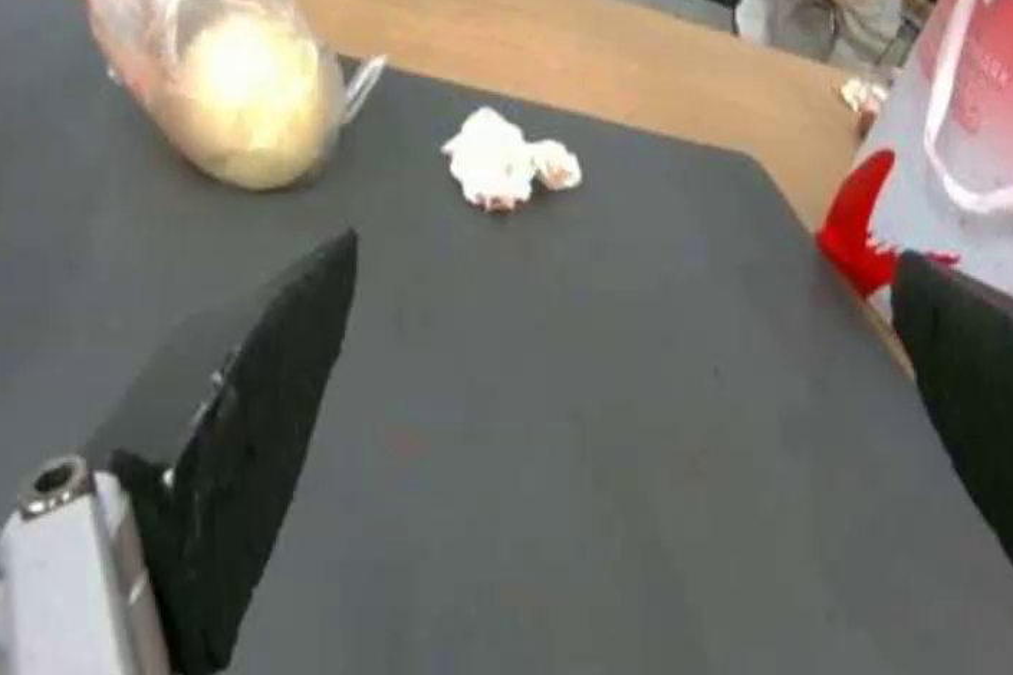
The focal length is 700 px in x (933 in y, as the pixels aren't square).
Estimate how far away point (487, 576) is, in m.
0.253
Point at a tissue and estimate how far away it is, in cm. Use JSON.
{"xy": [506, 163], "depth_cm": 41.3}
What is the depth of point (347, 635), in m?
0.222
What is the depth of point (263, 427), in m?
0.096
